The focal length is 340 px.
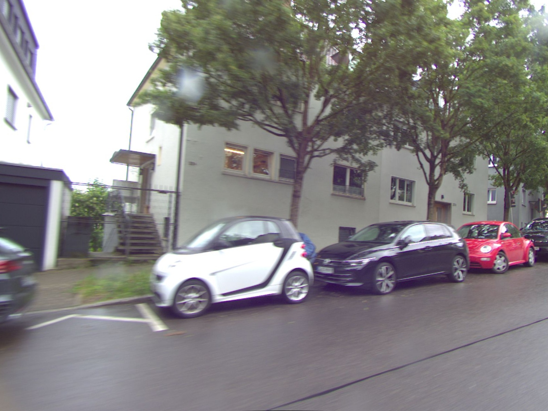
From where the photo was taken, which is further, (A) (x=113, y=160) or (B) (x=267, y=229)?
(A) (x=113, y=160)

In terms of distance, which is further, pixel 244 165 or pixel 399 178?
pixel 399 178

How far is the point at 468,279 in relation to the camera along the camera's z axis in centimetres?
793

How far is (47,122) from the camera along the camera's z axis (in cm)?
2028

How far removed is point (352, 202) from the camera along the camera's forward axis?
1546cm

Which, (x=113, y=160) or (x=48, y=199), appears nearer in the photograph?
(x=48, y=199)

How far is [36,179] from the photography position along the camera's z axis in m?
9.24

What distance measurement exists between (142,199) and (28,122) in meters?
6.90

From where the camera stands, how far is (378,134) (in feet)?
34.4

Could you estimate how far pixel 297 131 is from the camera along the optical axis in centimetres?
933

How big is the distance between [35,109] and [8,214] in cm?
1176

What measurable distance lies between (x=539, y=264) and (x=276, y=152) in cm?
956

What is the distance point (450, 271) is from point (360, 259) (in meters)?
2.86

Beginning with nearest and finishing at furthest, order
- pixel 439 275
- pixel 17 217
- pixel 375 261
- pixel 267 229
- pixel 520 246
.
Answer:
pixel 267 229
pixel 375 261
pixel 439 275
pixel 17 217
pixel 520 246

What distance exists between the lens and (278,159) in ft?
44.2

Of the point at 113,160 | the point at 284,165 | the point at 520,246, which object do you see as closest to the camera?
the point at 520,246

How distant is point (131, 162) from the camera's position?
16794 mm

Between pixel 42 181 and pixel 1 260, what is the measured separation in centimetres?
605

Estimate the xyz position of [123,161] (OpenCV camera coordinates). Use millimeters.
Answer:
(-7254, -2037, 16623)

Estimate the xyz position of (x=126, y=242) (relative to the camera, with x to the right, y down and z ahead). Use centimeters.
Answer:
(-444, 108, 1036)

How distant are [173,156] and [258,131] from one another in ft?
10.5

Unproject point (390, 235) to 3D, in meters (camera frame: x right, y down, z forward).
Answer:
(3.06, 0.74, 8.76)

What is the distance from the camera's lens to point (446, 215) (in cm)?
1982
